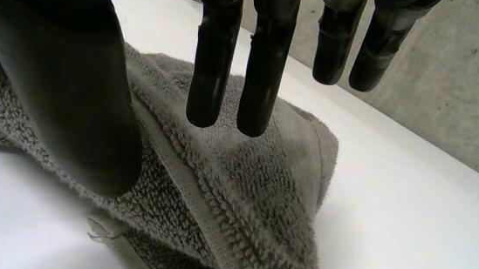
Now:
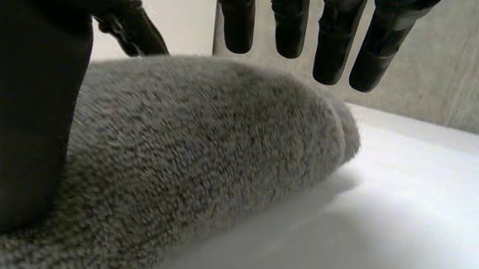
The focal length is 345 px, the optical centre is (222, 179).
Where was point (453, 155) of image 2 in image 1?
[361, 126]
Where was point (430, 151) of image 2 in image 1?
[347, 118]
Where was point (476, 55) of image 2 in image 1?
[406, 53]
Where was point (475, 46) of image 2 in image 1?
[407, 45]
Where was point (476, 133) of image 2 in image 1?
[388, 115]
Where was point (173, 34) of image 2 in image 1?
out of view
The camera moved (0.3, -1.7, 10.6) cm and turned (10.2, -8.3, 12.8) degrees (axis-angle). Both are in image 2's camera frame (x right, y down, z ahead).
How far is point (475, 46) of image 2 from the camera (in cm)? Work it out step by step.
Match in image 1: (407, 45)
Lens distortion: small
With the camera's turn undone = (407, 45) rotated by (-10.2, 8.3, -12.8) degrees = (432, 60)
Shift in x = 432 − 475 = -43 px
Pixels from centre = 432 − 222 = 210 px
Depth = (focal length × move right − pixels from centre × move ahead) ÷ shift = (345 × 0.3 − 210 × 10.6) ÷ (-43) = (103.5 − 2226) ÷ (-43) = -2122.5 ÷ (-43) = 49.4 cm
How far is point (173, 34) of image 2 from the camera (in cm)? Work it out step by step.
Match in image 1: out of view, so can't triangulate
Estimated depth ≈ 78.4 cm
